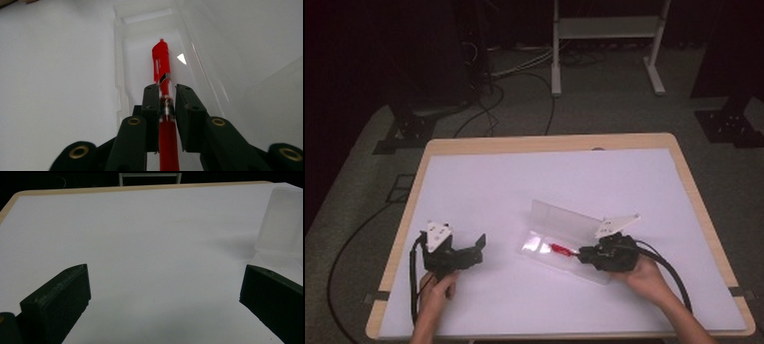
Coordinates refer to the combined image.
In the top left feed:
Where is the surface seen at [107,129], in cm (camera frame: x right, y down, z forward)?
(-3.7, 3.7, 13.0)

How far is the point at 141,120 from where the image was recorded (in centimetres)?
6.8

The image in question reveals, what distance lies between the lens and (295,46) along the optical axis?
145mm

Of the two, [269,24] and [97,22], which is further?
[97,22]

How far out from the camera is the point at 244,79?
0.136m

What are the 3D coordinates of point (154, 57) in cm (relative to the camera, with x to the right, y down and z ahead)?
(0.3, -2.6, 14.8)

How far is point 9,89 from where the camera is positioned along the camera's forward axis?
16.6cm

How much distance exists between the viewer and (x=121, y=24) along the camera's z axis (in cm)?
19.4

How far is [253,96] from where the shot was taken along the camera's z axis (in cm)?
12.7

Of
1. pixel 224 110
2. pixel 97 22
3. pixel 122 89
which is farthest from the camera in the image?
pixel 97 22

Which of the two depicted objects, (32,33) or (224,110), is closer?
(224,110)

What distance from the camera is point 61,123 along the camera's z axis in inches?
5.44

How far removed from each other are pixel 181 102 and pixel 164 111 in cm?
1.7

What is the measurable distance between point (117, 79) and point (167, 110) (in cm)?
7.6

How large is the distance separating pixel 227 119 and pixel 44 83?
0.592 ft

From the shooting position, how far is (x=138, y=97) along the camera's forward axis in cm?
14.0

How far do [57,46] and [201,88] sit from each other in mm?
176
